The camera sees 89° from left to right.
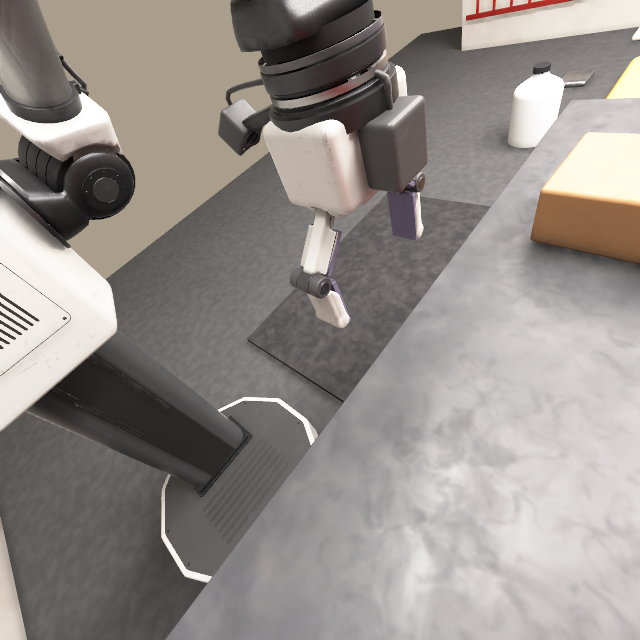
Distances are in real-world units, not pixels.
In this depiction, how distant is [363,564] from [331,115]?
1.230ft

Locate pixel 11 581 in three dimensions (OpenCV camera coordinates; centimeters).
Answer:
(-124.2, 105.3, 131.7)

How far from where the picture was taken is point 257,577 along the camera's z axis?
33.8 cm

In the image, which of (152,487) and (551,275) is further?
(152,487)

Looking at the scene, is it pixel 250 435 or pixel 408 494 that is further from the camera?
pixel 250 435

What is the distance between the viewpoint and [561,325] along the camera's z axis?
0.411 metres

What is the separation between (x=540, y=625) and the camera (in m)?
0.261

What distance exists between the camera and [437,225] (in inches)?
74.17

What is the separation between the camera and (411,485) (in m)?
0.349

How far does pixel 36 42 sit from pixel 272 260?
1.889m

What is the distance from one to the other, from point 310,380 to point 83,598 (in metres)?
1.156

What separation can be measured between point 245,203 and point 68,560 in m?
2.539

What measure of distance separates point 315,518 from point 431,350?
250 millimetres

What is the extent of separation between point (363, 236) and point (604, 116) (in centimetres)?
140.5

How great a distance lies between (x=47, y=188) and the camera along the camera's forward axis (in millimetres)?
395

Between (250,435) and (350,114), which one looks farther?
(250,435)

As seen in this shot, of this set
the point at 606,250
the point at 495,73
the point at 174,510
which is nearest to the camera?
the point at 606,250

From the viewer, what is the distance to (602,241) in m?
0.438

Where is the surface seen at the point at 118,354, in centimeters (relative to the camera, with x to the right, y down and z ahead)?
(-43.3, 7.4, 70.4)

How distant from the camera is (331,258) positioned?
0.207m

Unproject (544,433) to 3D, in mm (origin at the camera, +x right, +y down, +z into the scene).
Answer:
(235, 119, 343)

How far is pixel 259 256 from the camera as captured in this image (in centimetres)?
227.6

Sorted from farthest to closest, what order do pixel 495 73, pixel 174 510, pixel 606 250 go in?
pixel 495 73, pixel 174 510, pixel 606 250
